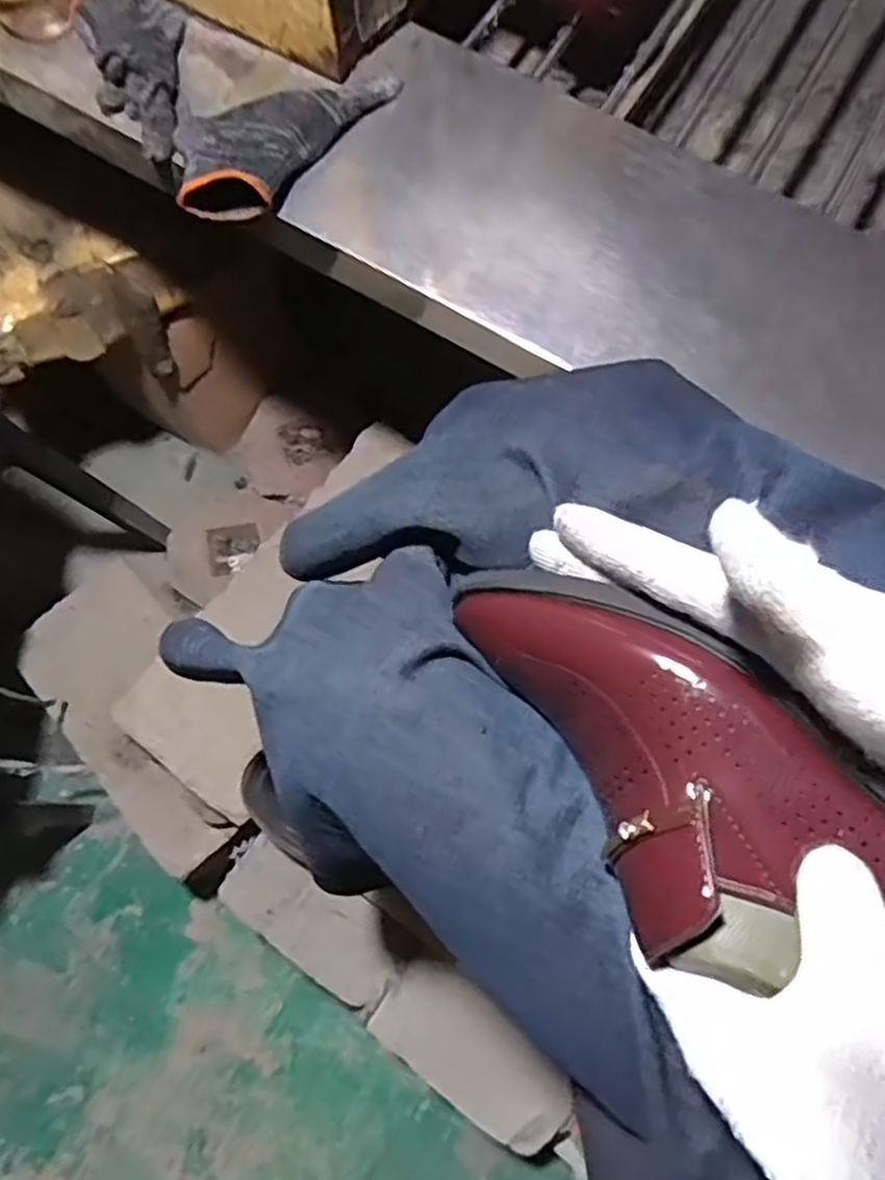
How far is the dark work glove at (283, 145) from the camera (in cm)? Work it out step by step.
Edges: (176, 153), (399, 93)
True size ≈ 17.5 cm
Size in pixels = √((399 − 176)² + (153 − 93)²) = 231 px
Focal length ≈ 760 px
Depth = focal length × true size / size in pixels = 760 × 17.5 / 231 = 57.6 cm
